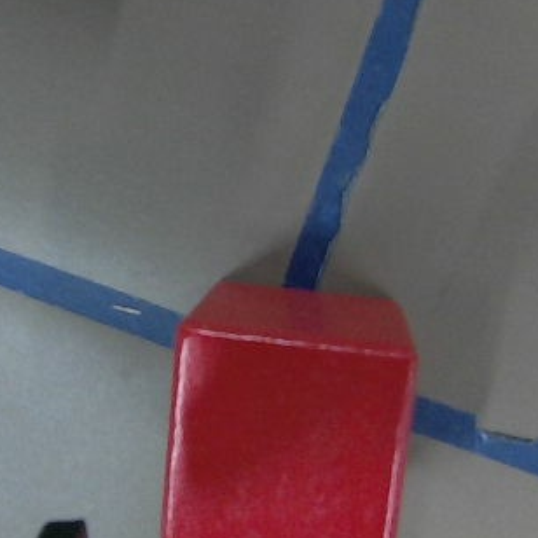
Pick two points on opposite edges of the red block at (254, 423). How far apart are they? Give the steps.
Physical size: about 4.8 cm
Endpoints: (171, 414), (407, 440)
Apparent size = sqrt((407 - 171)^2 + (440 - 414)^2) = 237 px
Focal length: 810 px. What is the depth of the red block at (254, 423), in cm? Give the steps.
Distance from the camera = focal length * physical size / apparent size = 810 * 4.8 / 237 = 16.4 cm
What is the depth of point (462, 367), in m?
0.21
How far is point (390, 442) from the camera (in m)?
0.16
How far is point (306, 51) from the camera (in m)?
0.20
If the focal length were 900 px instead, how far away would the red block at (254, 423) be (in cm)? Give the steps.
Distance from the camera = focal length * physical size / apparent size = 900 * 4.8 / 237 = 18.2 cm
